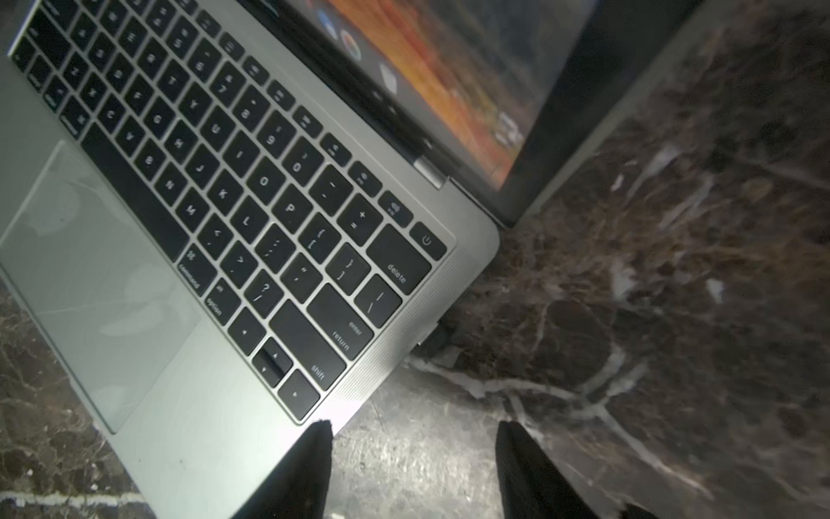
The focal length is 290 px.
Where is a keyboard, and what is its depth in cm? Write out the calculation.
Position in the image: (272, 220)
Endpoints: (147, 233), (296, 98)
Apparent span = √((296 - 147)² + (233 - 98)²) = 201 px
Actual span ≈ 10.6 cm
Depth = focal length · actual span / apparent span = 290 · 10.6 / 201 = 15.3 cm
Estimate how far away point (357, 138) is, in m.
0.133
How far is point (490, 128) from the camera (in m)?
0.077
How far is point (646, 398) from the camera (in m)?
0.110
